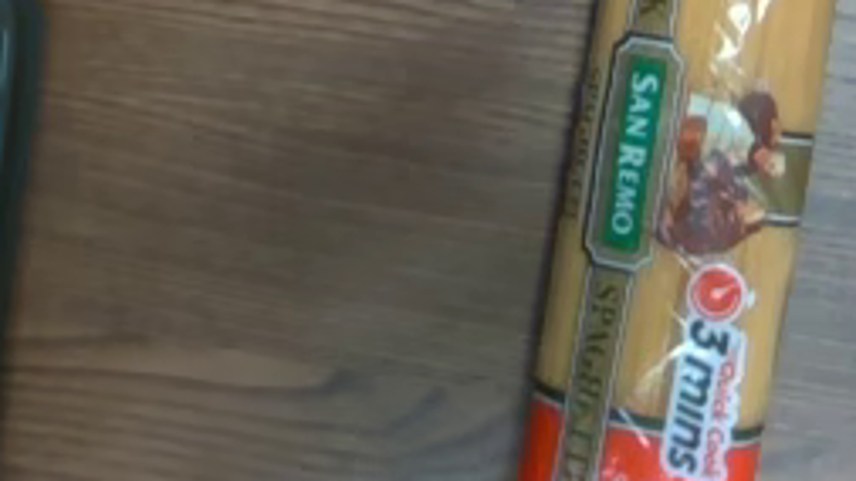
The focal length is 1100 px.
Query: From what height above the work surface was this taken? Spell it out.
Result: Forty-one centimetres
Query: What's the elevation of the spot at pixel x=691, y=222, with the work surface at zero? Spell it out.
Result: Four centimetres
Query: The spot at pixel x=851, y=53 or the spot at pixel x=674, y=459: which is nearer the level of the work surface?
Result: The spot at pixel x=851, y=53
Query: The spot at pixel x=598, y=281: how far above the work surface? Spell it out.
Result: Three centimetres
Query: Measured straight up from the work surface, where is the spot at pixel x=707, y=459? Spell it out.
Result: Four centimetres
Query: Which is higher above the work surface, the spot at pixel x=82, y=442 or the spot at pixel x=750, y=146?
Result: The spot at pixel x=750, y=146
